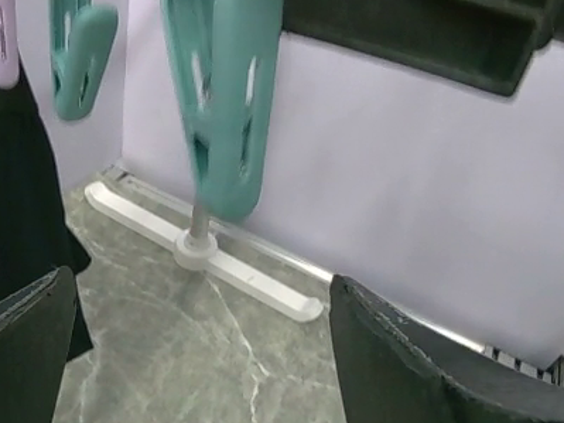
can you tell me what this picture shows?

a gripper's view of teal clips hanging down near some black fabric, with a white stand base on the floor by a pale wall.

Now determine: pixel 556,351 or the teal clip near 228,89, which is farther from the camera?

pixel 556,351

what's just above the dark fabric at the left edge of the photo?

a pink clip is just above the dark fabric.

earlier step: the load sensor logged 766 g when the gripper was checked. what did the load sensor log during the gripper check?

766 g

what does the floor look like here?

grey with pale marble-like veins

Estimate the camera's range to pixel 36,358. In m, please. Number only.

0.115

